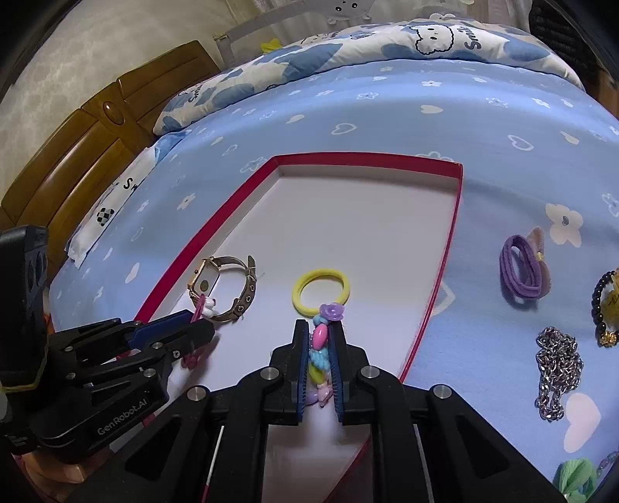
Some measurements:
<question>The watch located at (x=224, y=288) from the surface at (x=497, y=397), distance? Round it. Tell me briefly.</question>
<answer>roughly 21 cm</answer>
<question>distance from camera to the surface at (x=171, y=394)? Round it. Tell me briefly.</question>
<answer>15 cm or so.</answer>
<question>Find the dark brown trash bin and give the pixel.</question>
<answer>I can't answer that: there isn't a dark brown trash bin in the photo.</answer>
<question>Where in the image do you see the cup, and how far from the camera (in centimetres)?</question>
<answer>I can't find the cup in this picture.</answer>
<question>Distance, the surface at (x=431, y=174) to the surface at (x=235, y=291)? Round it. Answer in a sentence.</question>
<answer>It comes to 19 cm.</answer>
